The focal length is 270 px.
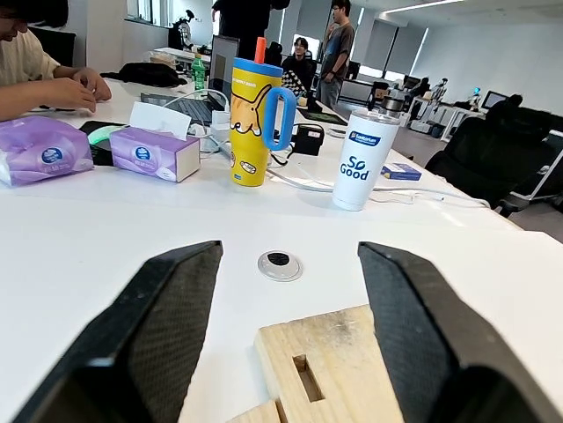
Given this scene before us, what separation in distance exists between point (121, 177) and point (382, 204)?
479 millimetres

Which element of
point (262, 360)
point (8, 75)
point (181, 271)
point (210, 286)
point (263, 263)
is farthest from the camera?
point (8, 75)

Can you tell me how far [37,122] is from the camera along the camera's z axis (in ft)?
1.320

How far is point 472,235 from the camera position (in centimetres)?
48.4

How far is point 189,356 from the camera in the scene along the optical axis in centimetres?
7.4

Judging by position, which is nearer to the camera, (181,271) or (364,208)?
(181,271)

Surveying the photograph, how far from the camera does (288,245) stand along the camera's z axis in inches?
14.45

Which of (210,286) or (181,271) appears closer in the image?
(181,271)

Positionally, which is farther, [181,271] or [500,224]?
[500,224]

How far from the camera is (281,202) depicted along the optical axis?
47.5cm

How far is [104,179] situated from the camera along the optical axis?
0.439 m

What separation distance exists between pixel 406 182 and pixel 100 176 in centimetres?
64.7

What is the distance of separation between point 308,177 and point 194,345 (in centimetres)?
53.5

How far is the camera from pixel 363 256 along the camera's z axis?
0.314 ft

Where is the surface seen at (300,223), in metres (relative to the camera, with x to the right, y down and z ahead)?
(0.022, -0.010, 0.426)

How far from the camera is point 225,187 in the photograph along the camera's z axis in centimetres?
48.9

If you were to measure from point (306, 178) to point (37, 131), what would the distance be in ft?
1.496

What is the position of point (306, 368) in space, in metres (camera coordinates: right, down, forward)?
(0.015, 0.108, 0.208)

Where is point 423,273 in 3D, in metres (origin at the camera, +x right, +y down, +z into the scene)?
(0.034, 0.011, 0.067)

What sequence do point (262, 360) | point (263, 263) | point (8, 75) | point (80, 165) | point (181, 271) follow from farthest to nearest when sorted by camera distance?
point (8, 75)
point (80, 165)
point (263, 263)
point (262, 360)
point (181, 271)

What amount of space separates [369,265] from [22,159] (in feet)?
1.669

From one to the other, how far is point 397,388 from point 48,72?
48.08 inches

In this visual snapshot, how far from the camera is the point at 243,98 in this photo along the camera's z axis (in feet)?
1.464
